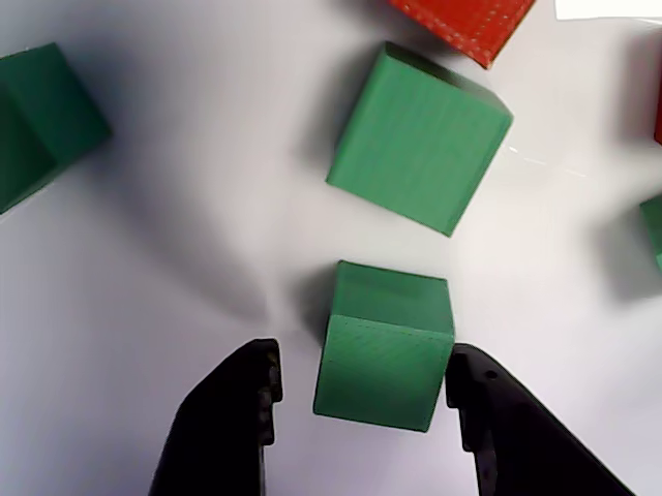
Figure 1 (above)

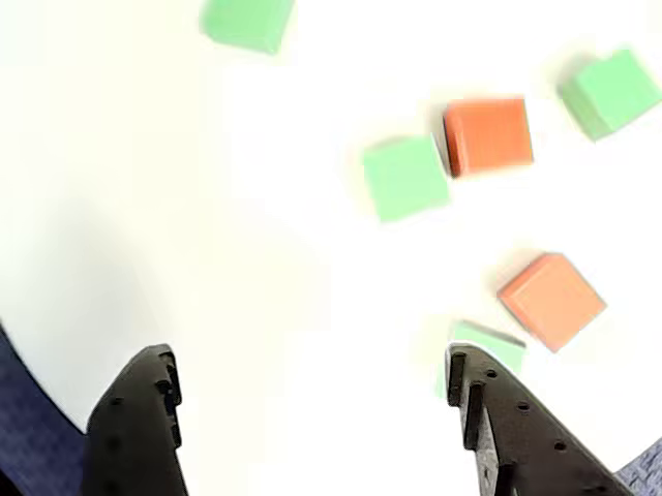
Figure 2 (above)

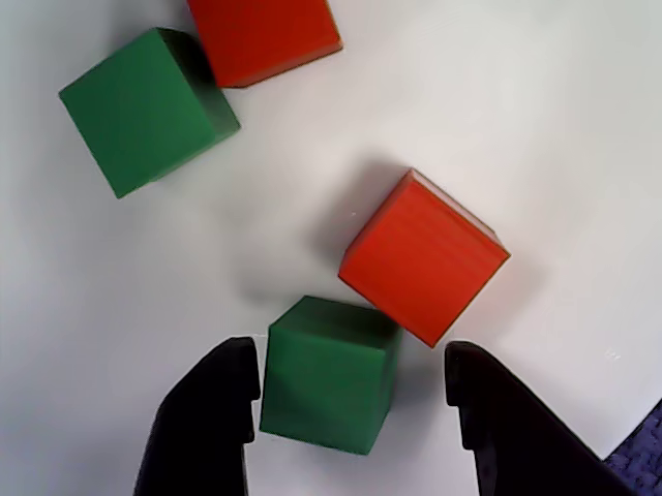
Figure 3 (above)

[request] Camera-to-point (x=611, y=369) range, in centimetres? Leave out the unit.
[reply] 12.3
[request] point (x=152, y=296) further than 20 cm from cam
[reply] No
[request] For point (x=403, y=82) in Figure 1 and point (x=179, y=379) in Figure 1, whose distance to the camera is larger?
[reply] point (x=179, y=379) in Figure 1
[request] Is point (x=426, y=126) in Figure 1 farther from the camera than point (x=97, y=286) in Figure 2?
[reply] No
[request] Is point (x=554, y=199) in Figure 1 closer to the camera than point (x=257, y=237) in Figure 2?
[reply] Yes
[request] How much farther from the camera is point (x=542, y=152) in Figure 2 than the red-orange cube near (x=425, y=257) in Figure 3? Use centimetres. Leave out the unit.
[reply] 8.8
